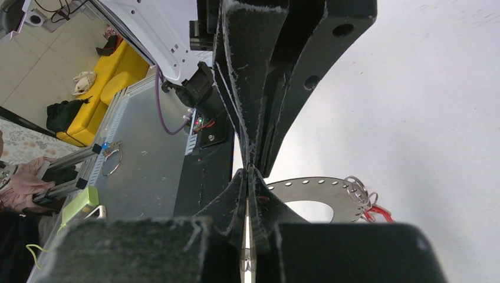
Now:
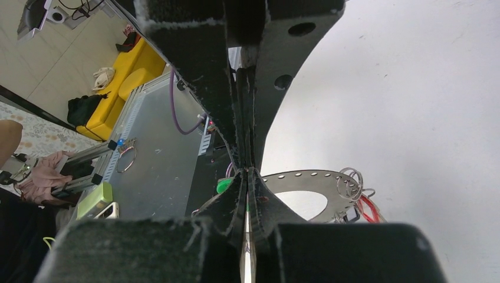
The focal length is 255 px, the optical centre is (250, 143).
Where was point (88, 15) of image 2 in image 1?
[68, 17]
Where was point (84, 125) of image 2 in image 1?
[65, 131]
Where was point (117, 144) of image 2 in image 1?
[101, 147]
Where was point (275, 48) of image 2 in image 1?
moved
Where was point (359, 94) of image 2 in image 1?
[338, 91]
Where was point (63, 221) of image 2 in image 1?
[46, 228]
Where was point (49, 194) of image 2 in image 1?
[30, 201]
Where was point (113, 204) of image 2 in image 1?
[99, 207]
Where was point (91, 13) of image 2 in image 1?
[71, 16]
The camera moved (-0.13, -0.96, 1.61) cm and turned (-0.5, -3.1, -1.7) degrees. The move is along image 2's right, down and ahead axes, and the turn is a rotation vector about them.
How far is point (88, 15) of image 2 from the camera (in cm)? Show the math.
Same point in image 1: (68, 17)
Lens distortion: small
Corrected for the turn = (68, 17) rotated by (0.5, 3.1, 1.7) degrees = (91, 14)
Parallax in x = 91 - 88 = 3 px, too small to triangulate
Depth ≈ 73.5 cm
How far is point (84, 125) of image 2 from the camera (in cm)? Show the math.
Same point in image 1: (65, 131)
Lens distortion: small
Corrected for the turn = (65, 131) rotated by (0.5, 3.1, 1.7) degrees = (86, 124)
Parallax in x = 86 - 84 = 2 px, too small to triangulate
Depth ≈ 234.7 cm
